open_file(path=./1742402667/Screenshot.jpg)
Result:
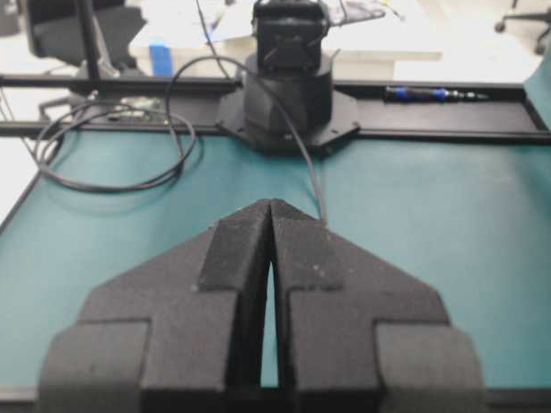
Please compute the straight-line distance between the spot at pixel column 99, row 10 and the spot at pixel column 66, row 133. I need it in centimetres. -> 131.4 cm
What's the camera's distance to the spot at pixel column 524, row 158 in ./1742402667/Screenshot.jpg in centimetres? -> 66.8 cm
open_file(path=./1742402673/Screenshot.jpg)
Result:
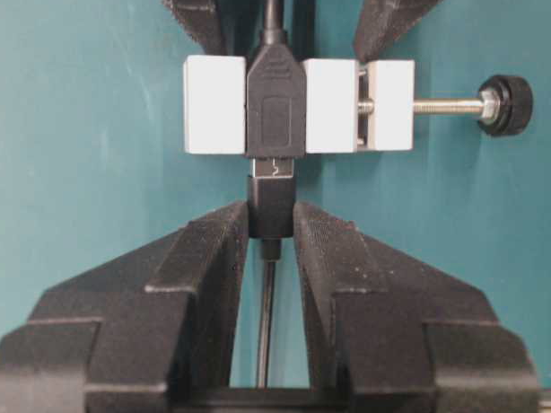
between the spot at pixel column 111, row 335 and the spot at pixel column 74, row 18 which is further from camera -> The spot at pixel column 74, row 18
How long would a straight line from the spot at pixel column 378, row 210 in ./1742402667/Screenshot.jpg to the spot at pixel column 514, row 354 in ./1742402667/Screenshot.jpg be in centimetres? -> 19.5 cm
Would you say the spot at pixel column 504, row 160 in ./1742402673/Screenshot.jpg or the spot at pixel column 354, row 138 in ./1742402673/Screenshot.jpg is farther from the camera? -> The spot at pixel column 504, row 160 in ./1742402673/Screenshot.jpg
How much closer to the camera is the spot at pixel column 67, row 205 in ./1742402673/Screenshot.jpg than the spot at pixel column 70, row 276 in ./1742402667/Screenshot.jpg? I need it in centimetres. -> 33.0 cm
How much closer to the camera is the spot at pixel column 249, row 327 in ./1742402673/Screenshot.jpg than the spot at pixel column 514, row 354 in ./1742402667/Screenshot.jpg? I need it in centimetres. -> 24.7 cm
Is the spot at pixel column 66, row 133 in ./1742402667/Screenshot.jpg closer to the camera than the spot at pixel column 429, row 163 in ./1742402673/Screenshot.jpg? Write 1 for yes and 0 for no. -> 0
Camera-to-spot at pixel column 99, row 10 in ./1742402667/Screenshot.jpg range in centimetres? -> 186.9 cm
